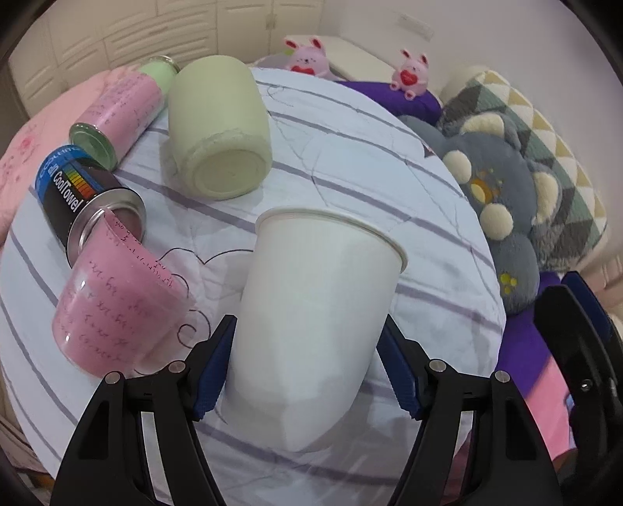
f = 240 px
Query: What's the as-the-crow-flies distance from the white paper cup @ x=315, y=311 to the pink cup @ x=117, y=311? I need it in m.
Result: 0.083
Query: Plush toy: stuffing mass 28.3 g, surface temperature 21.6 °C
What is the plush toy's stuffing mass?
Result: 28.3 g
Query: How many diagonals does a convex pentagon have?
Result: A convex pentagon has five diagonals.
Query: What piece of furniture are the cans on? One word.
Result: Table
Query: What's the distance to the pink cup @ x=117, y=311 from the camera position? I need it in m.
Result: 0.076
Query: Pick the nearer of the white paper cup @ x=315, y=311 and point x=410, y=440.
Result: white paper cup @ x=315, y=311
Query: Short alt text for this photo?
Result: Gripper over cups and cans on a round table
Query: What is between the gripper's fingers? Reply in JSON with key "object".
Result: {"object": "white cup"}
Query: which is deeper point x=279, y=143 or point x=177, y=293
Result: point x=279, y=143
